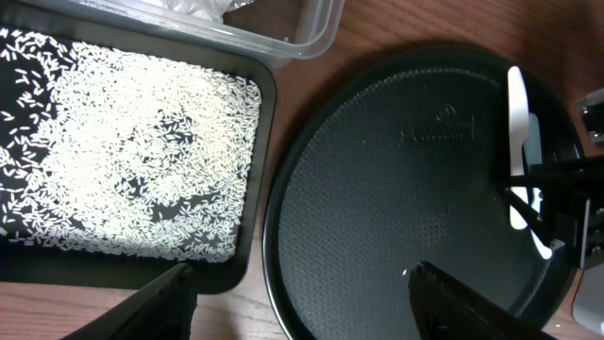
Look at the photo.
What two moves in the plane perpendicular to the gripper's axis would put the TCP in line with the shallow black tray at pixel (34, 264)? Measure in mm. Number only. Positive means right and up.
-211, -98
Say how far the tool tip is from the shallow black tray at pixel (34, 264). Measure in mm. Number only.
257
